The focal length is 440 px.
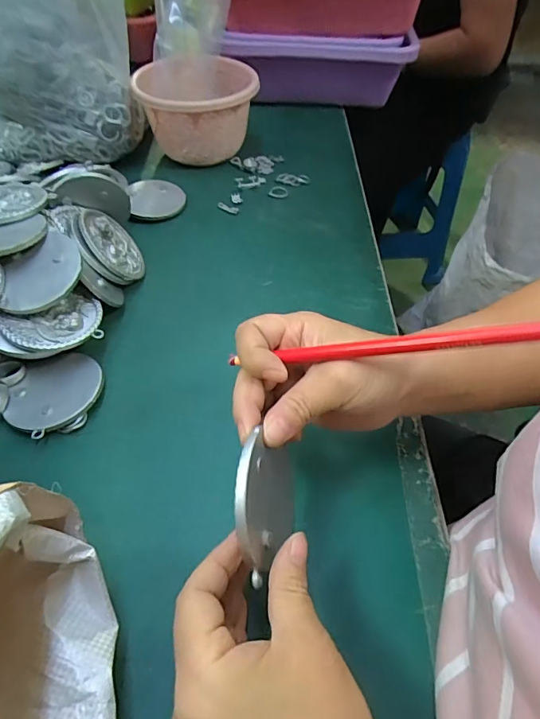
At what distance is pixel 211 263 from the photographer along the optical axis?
17.92 inches

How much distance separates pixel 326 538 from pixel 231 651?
124 millimetres

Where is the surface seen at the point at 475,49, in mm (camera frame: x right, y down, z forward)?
(374, -563, 806)

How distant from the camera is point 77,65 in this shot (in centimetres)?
50.3

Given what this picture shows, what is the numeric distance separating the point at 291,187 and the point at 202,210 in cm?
11.5

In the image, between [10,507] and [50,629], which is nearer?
[10,507]

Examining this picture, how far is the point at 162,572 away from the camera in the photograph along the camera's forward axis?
27.1 cm

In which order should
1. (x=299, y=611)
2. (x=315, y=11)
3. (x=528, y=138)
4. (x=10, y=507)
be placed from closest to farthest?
(x=10, y=507) → (x=299, y=611) → (x=315, y=11) → (x=528, y=138)

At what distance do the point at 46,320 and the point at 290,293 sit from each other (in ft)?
0.704

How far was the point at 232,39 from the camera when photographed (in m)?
0.585

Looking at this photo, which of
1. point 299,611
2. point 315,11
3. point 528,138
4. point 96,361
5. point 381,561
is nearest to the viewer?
point 299,611

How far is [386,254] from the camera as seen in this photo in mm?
1352

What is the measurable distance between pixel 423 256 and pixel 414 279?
9.9 centimetres

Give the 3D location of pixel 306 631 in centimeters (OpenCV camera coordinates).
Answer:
(1.5, 11.4, 18.6)

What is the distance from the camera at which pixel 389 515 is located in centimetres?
29.7

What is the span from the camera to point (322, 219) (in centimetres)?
51.1

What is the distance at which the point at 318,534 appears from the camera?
0.949ft

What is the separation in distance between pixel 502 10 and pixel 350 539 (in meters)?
0.979

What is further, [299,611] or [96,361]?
[96,361]

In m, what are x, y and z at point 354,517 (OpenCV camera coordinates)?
(0.057, 0.106, 0.297)

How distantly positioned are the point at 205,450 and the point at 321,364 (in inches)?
4.84

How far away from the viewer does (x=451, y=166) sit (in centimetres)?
117.3

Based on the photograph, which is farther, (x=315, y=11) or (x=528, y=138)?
(x=528, y=138)
